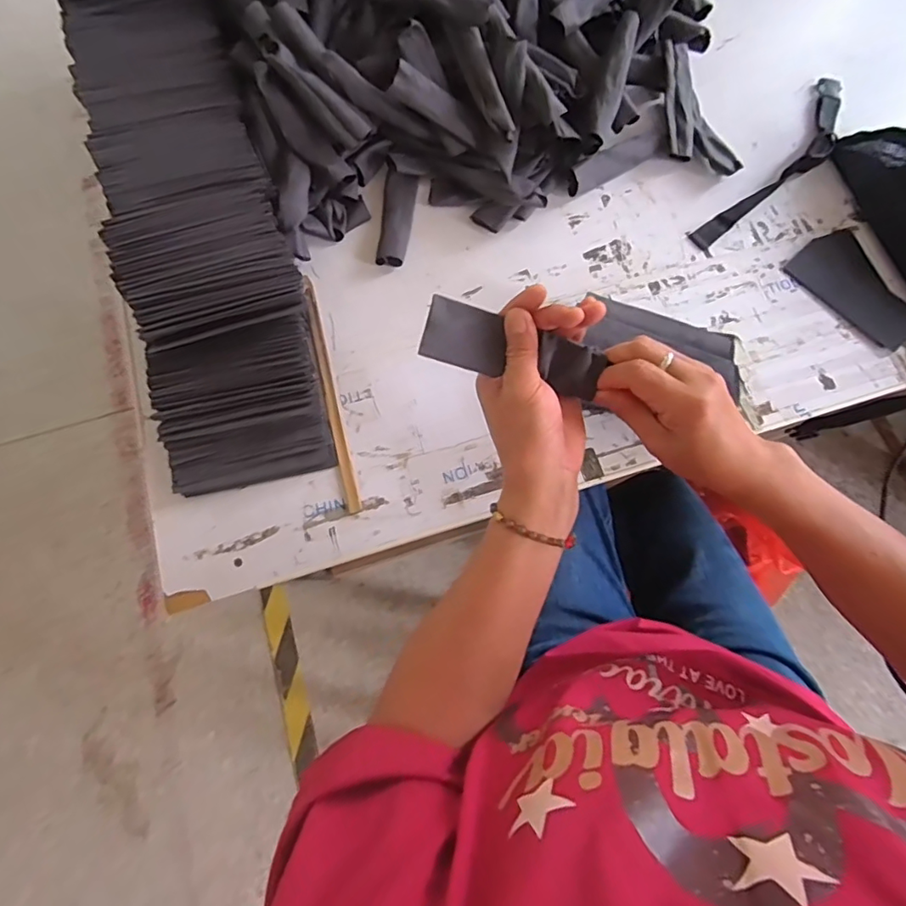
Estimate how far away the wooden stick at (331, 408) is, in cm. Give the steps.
Opposite edges: (306, 277), (355, 516)
Real span ≈ 25.7 cm
Span in pixels = √((355 - 306)² + (516 - 277)²) = 244 px
Focal length ≈ 540 px
Depth = focal length · real span / span in pixels = 540 · 25.7 / 244 = 56.9 cm
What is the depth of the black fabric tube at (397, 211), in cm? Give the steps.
Opposite edges: (403, 172), (389, 267)
Real span ≈ 11.0 cm
Span in pixels = √((403 - 389)² + (267 - 172)²) = 96 px
Depth = focal length · real span / span in pixels = 540 · 11.0 / 96 = 61.9 cm
